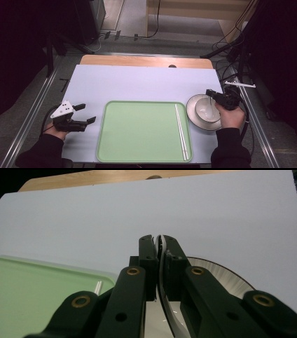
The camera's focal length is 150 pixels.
is the camera less than 120 millimetres away from the plate at [216, 272]
True or false?
Answer:
false
how much behind the spot at [233, 308] is the spot at [120, 250]
Use millimetres.
Answer:
206 millimetres
Say how far the plate at [216, 272] is from the spot at [233, 308]. Use millimetres.
Answer:
129 millimetres
Tell me how far into the scene the spot at [138, 183] sits, measured from the camera. Use millimetres.
Answer:
336 millimetres
In terms of distance from the camera, by what margin does the spot at [47, 306] exceed the spot at [228, 246] in millimetres?
Answer:
39 millimetres
